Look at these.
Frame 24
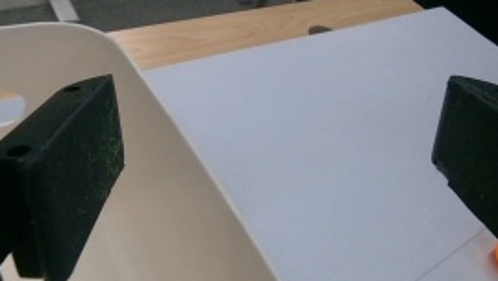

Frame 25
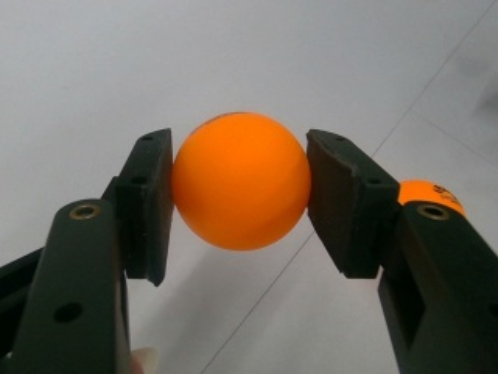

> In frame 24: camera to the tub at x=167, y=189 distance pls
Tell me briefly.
Around 20.4 centimeters.
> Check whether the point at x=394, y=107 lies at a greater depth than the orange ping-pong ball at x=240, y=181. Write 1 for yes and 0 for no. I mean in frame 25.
1
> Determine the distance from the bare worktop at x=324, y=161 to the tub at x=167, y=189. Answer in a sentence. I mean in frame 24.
I'd say 20.9 centimeters.
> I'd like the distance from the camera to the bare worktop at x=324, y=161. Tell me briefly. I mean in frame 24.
Roughly 38.1 centimeters from the viewpoint.
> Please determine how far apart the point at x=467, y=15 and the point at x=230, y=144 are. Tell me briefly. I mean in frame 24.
Best guess: 136.5 centimeters.
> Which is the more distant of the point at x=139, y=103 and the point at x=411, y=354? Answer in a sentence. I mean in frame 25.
The point at x=139, y=103 is the more distant one.
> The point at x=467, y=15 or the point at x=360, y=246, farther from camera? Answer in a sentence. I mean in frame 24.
The point at x=467, y=15 is farther.
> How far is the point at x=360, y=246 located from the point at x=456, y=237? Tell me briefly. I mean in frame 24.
Looks like 9.7 centimeters.
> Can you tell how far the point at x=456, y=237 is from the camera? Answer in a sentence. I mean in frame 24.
Its depth is about 35.4 centimeters.
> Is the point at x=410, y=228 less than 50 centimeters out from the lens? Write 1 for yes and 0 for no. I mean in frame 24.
1
